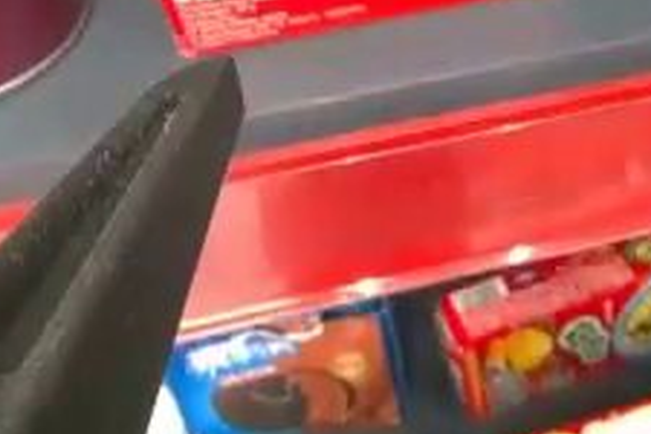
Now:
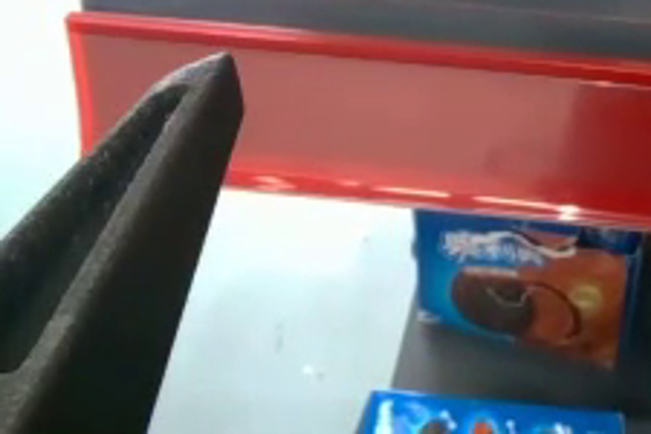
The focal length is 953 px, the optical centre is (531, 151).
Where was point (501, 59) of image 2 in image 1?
hidden
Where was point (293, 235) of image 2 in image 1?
hidden
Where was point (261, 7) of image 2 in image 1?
out of view
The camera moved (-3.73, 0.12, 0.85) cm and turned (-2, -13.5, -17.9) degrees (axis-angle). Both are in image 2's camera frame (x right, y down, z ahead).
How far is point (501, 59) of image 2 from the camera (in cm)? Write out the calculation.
In image 1: hidden, so can't triangulate
Depth by eye ≈ 21.3 cm
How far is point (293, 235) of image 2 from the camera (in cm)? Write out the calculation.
In image 1: hidden, so can't triangulate
Depth by eye ≈ 119.6 cm
